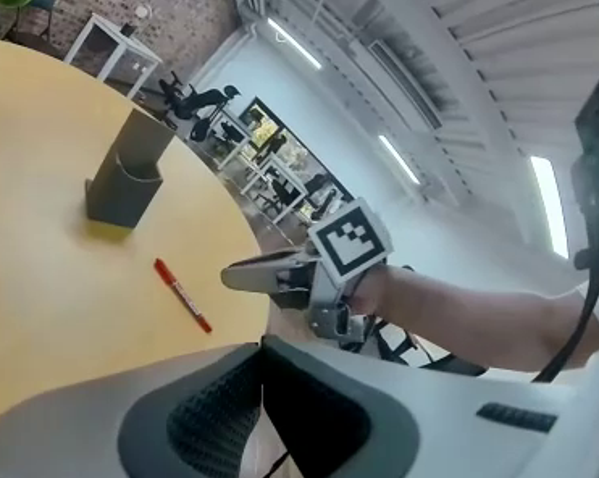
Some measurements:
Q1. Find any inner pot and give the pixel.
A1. not visible

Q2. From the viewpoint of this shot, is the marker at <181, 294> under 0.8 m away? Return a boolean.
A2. true

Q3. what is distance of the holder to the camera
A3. 0.27 m

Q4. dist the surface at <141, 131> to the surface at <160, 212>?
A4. 0.18 m

